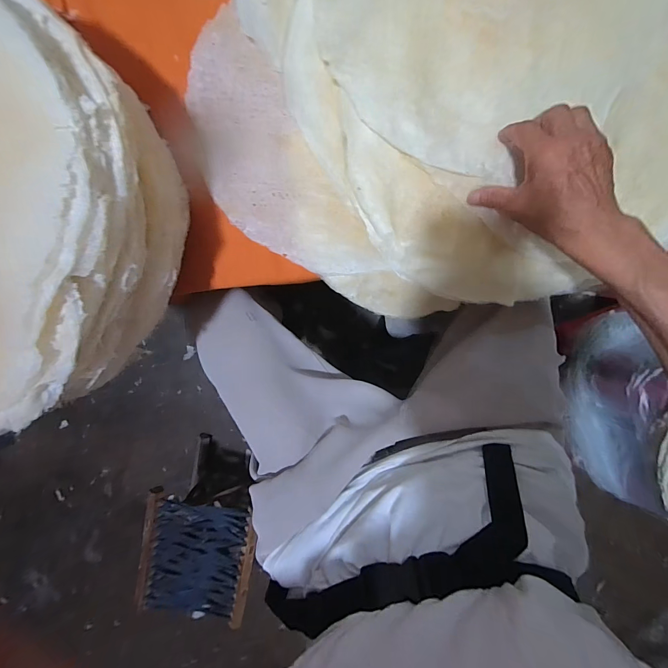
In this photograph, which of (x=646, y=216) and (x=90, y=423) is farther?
(x=90, y=423)

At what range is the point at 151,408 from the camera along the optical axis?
1.003 metres

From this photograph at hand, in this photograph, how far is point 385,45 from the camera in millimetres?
339

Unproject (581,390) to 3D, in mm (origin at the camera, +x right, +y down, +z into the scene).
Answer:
(518, 119, 717)

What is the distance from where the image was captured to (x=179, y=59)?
38.0cm

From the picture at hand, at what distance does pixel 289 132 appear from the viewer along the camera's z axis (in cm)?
38.7

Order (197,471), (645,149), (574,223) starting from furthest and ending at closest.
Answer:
(197,471), (645,149), (574,223)

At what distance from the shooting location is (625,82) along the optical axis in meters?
0.358

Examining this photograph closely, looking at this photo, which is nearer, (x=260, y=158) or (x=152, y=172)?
(x=152, y=172)

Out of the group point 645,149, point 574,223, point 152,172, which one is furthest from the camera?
point 645,149

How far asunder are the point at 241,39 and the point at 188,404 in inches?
34.93

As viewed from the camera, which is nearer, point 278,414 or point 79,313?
point 79,313

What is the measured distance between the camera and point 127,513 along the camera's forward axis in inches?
40.07

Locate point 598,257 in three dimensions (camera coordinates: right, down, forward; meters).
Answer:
(0.220, -0.064, 0.284)

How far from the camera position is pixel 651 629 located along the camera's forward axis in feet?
3.588

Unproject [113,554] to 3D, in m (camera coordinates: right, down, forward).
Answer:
(-0.683, 0.681, 1.050)

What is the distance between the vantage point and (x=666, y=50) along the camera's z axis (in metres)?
0.355

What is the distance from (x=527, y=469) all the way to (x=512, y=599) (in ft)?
0.608

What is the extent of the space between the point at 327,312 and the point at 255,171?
60.6 cm

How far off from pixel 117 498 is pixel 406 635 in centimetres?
108.6

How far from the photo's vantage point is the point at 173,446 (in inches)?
40.10

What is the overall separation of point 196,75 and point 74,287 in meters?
0.287

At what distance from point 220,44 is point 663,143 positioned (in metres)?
0.500
